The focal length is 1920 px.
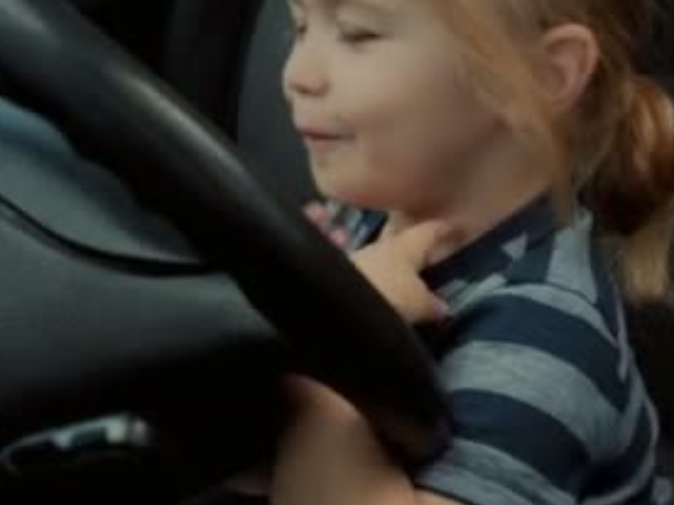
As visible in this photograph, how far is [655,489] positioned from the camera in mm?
1082

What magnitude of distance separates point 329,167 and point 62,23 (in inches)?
12.4

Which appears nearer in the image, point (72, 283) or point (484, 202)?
point (72, 283)

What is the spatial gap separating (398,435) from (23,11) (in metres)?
0.23

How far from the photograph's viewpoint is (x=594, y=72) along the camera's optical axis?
3.44 feet

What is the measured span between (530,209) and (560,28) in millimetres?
98

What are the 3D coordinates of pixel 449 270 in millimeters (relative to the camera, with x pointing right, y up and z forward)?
(59, -10, 1006)

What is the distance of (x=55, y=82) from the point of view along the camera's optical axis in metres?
0.69

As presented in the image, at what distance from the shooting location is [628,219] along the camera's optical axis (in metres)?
1.11

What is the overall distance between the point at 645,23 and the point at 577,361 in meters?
0.26

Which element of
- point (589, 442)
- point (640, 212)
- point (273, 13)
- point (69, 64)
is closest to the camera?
point (69, 64)

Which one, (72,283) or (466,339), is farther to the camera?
(466,339)

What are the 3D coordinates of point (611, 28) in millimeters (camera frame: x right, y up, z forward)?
(150, 123, 1040)

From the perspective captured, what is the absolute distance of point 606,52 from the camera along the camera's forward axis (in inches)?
41.1

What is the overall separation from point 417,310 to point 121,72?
282 millimetres

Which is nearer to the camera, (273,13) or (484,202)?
(484,202)

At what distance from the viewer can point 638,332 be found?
1315 mm

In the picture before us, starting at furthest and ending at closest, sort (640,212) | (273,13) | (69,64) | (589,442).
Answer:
(273,13) → (640,212) → (589,442) → (69,64)

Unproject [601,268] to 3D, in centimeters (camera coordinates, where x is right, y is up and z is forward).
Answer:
(14, -1, 102)

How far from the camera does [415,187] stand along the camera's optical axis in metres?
1.00

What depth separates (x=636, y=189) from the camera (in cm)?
109

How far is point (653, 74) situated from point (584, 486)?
13.5 inches

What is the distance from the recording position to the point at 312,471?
0.82m
